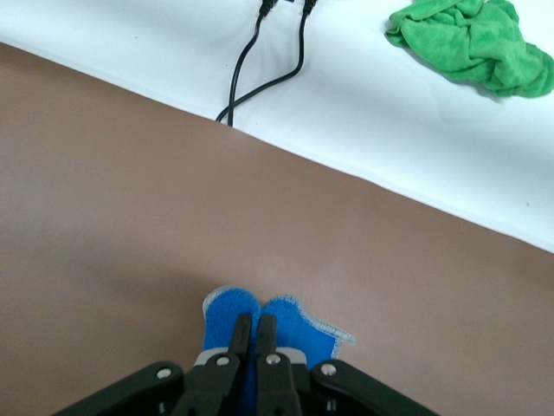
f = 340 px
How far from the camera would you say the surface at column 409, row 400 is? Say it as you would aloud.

four inches

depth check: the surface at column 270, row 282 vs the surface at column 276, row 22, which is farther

the surface at column 276, row 22

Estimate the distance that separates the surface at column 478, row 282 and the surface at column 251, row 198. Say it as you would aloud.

eleven inches

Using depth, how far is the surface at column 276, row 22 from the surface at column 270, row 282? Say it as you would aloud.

fourteen inches

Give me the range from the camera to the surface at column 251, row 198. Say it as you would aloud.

fifteen inches

